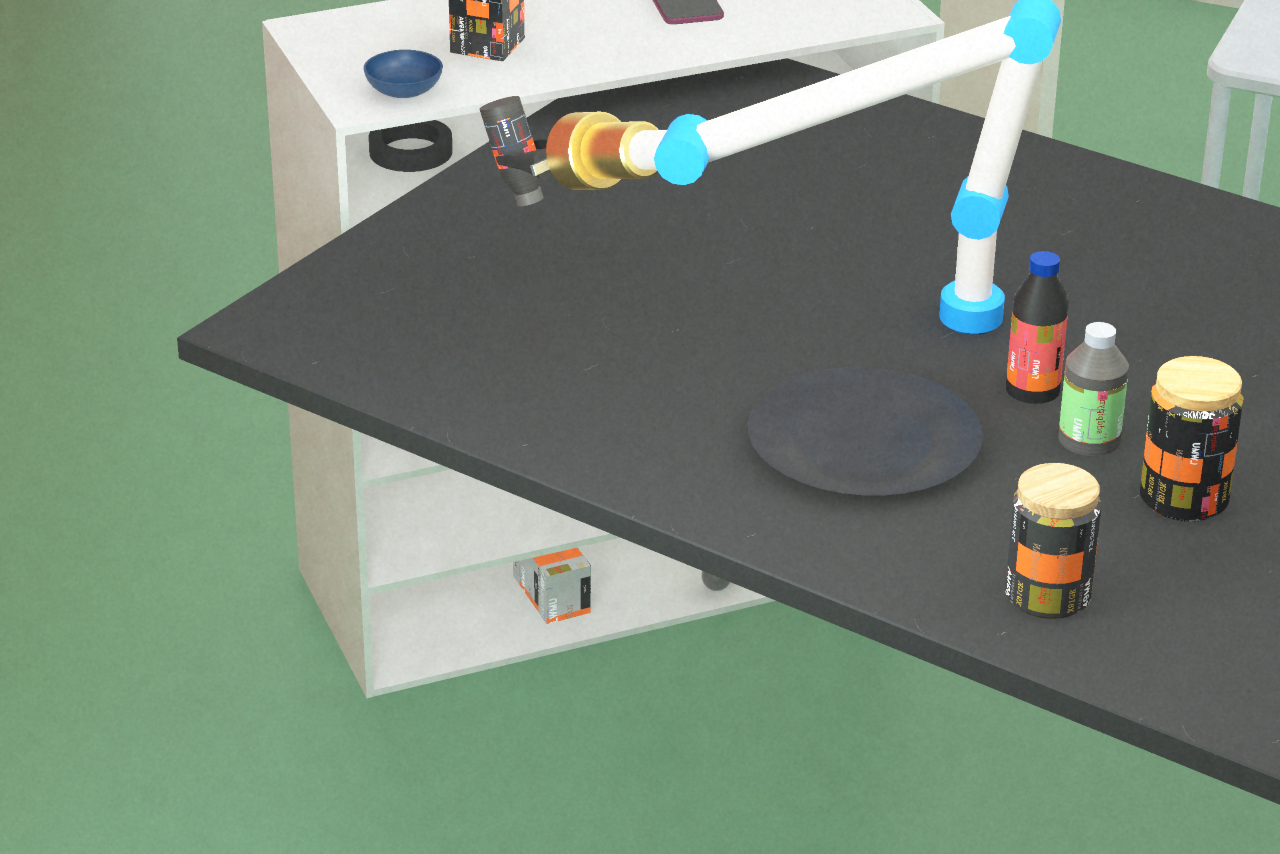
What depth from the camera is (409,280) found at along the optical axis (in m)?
3.30

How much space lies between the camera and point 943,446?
301.5 cm

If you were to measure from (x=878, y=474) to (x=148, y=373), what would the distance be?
195.9 centimetres

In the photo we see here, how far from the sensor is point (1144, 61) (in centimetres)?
560.3

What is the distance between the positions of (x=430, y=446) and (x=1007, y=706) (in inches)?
47.95

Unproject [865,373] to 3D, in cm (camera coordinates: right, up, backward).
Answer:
(23.5, 5.6, -311.7)

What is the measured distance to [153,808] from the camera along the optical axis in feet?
12.42

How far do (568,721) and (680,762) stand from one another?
0.554ft

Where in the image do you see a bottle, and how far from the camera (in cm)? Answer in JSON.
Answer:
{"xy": [1038, 333], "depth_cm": 305.2}

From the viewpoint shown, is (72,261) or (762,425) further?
(72,261)

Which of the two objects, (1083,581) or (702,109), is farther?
(702,109)

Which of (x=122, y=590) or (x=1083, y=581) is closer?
(x=1083, y=581)

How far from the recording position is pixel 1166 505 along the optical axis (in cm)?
291.2

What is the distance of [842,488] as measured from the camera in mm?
2938

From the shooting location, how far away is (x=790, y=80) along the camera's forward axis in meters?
3.72

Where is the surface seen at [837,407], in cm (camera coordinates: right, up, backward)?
(20.4, 2.0, -308.2)

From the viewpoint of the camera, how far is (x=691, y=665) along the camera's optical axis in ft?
13.26

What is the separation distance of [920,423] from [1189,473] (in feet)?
0.99
